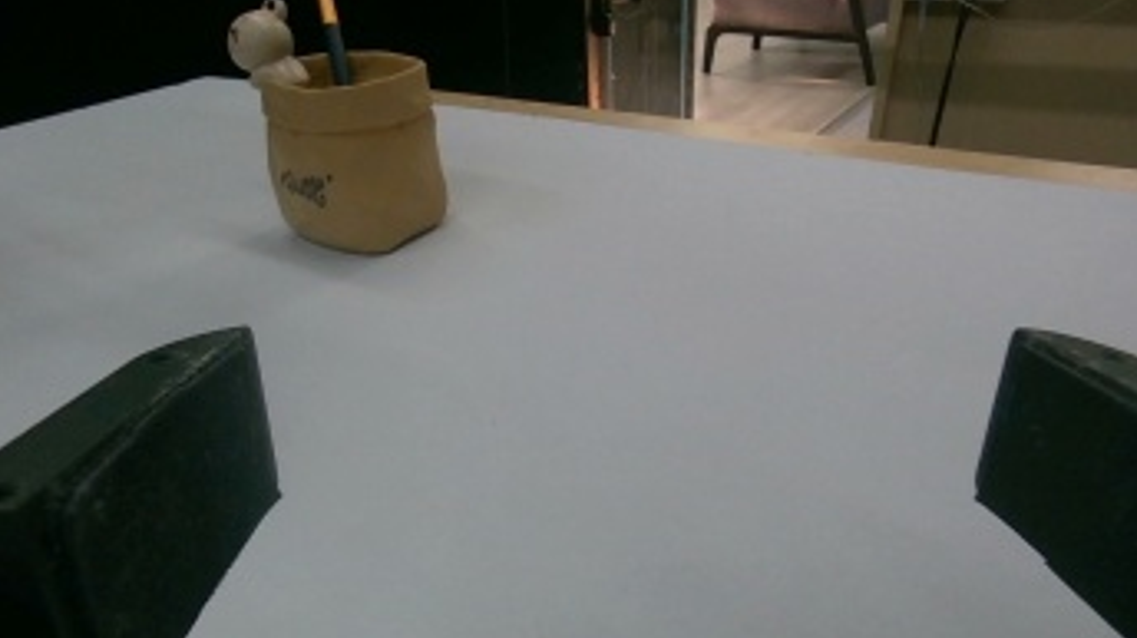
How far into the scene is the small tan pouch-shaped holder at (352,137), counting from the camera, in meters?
Maybe 0.306 m.

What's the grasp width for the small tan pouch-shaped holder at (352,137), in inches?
3.0 in or so.

